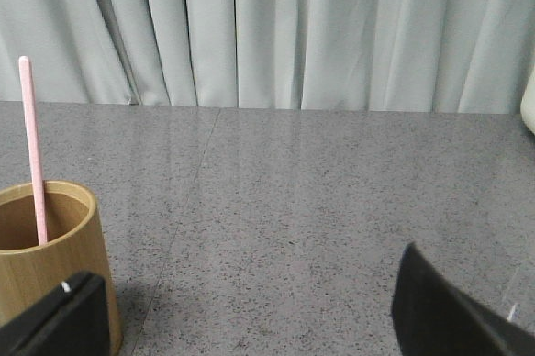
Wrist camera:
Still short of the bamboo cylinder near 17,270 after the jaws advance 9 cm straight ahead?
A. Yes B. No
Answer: A
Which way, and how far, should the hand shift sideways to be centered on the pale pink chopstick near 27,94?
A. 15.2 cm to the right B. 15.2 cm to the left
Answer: B
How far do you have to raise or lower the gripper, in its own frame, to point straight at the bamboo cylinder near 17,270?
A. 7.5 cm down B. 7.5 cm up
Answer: A
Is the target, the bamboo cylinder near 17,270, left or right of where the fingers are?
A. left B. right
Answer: A
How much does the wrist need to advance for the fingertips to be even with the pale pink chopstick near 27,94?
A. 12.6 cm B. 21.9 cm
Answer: B
